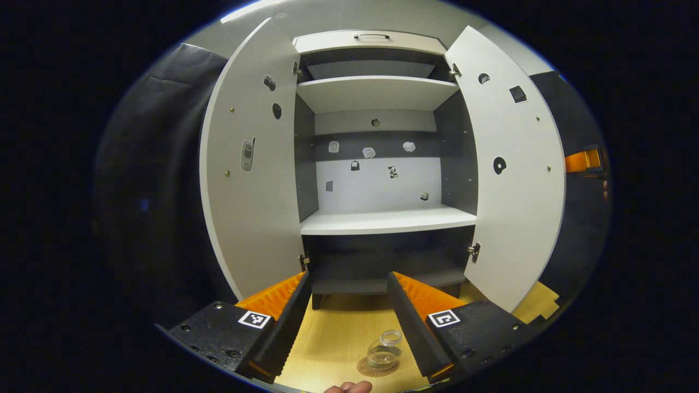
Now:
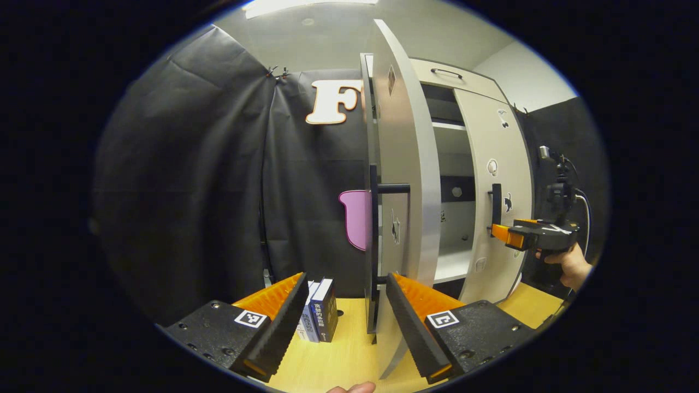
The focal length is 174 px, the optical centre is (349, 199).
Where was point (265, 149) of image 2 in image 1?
hidden
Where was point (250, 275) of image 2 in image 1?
hidden
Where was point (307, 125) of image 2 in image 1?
hidden
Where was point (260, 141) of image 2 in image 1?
hidden
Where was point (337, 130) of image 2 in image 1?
hidden
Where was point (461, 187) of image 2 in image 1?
[414, 141]
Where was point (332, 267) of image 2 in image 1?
hidden
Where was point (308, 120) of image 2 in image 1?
hidden
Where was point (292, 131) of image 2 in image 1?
hidden
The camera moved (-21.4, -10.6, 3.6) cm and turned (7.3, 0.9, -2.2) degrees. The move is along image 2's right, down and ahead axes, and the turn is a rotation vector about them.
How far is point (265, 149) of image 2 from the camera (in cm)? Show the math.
Match in image 1: hidden, so can't triangulate
Depth by eye ≈ 62.5 cm
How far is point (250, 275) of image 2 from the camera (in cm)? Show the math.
Match in image 1: hidden, so can't triangulate
Depth by eye ≈ 53.5 cm
